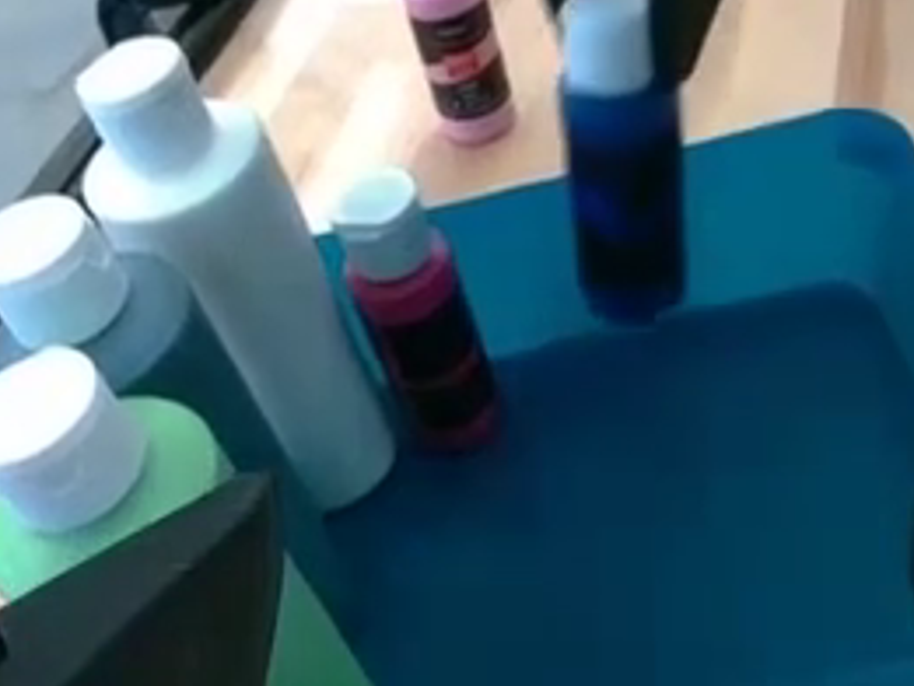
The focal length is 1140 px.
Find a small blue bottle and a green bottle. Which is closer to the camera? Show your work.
Small blue bottle: pixel (621, 110), depth ~ 29.6 cm
Green bottle: pixel (85, 460), depth ~ 20.1 cm
Depths: 20.1 < 29.6
Closer: green bottle
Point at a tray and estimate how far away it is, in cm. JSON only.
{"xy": [639, 638], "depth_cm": 32.4}
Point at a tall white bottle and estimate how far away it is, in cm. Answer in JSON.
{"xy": [187, 190], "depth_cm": 28.2}
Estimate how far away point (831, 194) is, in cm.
37.5
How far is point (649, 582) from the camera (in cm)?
33.6
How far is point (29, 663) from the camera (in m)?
0.069
